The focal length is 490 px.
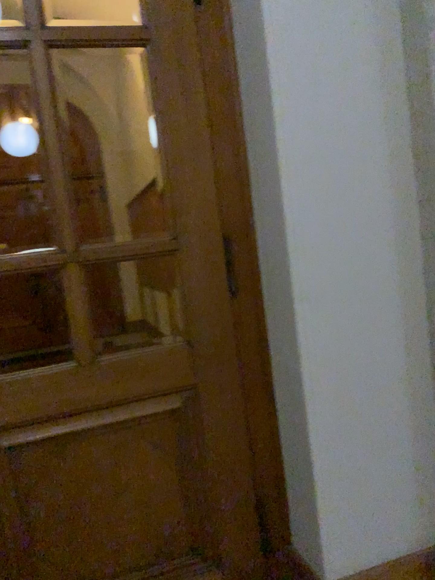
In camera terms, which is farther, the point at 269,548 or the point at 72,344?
the point at 269,548

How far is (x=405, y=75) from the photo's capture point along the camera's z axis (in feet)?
5.25

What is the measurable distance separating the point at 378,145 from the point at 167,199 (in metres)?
0.73

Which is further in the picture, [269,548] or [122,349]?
[269,548]

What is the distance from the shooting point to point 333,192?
159 cm

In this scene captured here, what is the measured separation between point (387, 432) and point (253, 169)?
1.02m

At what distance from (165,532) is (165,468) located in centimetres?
23

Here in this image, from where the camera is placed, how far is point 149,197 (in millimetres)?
1665

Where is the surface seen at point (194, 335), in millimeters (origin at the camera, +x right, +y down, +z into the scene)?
(-77, 183, 1718)

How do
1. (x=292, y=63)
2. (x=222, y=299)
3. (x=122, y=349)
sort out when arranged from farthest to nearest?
1. (x=222, y=299)
2. (x=122, y=349)
3. (x=292, y=63)

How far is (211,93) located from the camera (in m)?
1.71

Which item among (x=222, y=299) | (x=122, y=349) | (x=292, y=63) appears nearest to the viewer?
(x=292, y=63)

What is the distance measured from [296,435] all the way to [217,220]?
80 centimetres

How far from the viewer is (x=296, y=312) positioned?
1561 millimetres

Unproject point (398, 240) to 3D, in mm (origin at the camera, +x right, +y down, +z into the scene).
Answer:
(629, -150, 1675)

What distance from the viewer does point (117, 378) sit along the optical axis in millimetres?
1637

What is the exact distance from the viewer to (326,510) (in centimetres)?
162

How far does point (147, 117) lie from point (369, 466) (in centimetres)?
142

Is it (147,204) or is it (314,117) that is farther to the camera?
(147,204)

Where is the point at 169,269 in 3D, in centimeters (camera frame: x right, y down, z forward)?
(-16, -5, 168)

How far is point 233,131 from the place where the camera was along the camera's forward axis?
1.71 meters

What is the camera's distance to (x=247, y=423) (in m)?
1.81

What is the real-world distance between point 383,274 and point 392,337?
23cm
